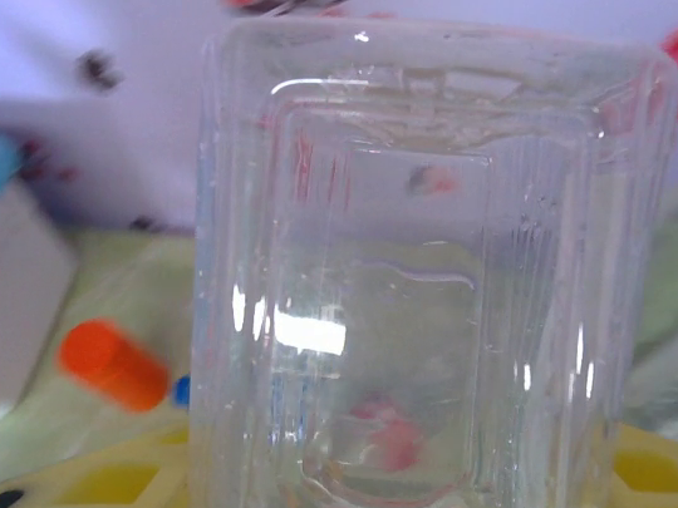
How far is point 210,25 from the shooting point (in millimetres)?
371

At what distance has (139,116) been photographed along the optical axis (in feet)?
1.539

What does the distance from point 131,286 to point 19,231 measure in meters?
0.127

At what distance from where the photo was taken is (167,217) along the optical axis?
2.002 ft

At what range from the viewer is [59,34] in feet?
1.333

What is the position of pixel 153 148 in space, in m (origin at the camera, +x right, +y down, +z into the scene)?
(-0.188, -0.108, 0.504)

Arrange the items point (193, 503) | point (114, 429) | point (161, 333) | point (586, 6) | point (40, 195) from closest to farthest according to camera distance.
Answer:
1. point (193, 503)
2. point (586, 6)
3. point (114, 429)
4. point (161, 333)
5. point (40, 195)

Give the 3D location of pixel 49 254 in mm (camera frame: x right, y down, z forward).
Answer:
(-308, 0, 536)

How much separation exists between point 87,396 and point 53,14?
35.4 cm

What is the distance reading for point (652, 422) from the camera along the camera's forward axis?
0.842 ft

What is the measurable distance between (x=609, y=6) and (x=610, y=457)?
327 mm

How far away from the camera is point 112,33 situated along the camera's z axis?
0.395 meters

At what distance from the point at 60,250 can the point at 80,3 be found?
0.926 feet

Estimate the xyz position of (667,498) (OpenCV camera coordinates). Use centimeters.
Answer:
(3.9, 2.9, 5.7)

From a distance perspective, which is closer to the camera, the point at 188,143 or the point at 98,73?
the point at 98,73

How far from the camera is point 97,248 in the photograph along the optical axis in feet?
1.994

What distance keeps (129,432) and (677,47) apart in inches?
21.92

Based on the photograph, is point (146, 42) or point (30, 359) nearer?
point (146, 42)

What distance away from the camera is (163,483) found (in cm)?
6.8

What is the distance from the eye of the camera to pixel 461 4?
31.7cm

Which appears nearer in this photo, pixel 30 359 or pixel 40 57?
pixel 40 57

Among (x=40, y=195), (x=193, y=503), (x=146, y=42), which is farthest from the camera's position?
(x=40, y=195)

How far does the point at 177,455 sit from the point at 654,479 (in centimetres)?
6.7
